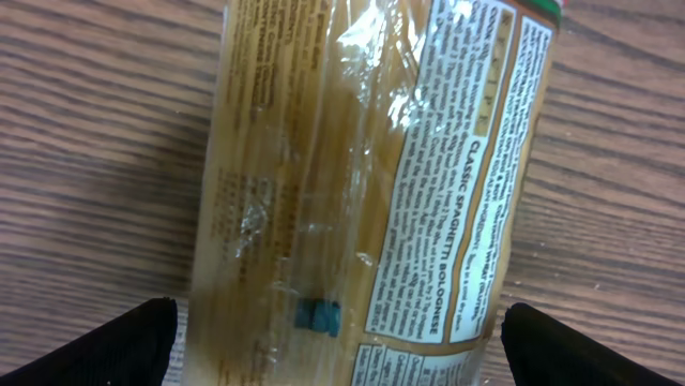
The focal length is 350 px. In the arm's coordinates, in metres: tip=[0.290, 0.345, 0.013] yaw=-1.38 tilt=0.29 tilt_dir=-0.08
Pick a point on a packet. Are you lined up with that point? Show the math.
Packet: at (379, 101)
Where the gripper would land: (338, 319)
Error right in the picture ≈ 0.007 m
Error up in the picture ≈ 0.057 m
Picture right, in the arm's axes = (cos(yaw), sin(yaw)) = (cos(-1.38), sin(-1.38)) = (0.190, -0.982)
Picture up, in the arm's axes = (-sin(yaw), cos(yaw)) = (0.982, 0.190)
Move = error right × picture right + error up × picture up = 0.007 × (0.190, -0.982) + 0.057 × (0.982, 0.190) = (0.057, 0.004) m
Target = tip + move = (0.290, 0.345) + (0.057, 0.004) = (0.347, 0.349) m
Distance to move = √(0.057² + 0.004²) = 0.057 m
Lined up (within 0.02 m)? 0.057 ≥ 0.02, so no
